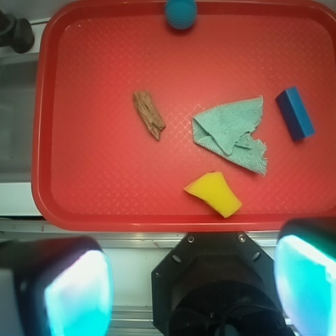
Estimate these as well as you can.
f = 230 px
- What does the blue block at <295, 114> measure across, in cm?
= 2.7
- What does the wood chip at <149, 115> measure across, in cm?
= 2.2
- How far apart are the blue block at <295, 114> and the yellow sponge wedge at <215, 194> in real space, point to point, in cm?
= 13.5
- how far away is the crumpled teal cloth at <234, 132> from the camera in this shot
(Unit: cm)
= 27.9
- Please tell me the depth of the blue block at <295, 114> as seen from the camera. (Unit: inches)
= 10.7
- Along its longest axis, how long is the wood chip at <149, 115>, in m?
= 0.063
